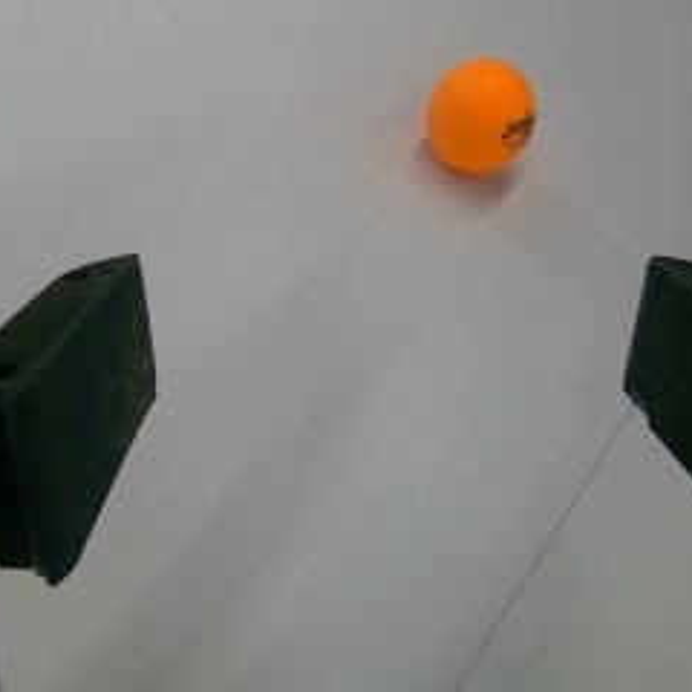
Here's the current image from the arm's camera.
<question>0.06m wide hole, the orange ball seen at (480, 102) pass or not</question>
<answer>Yes</answer>
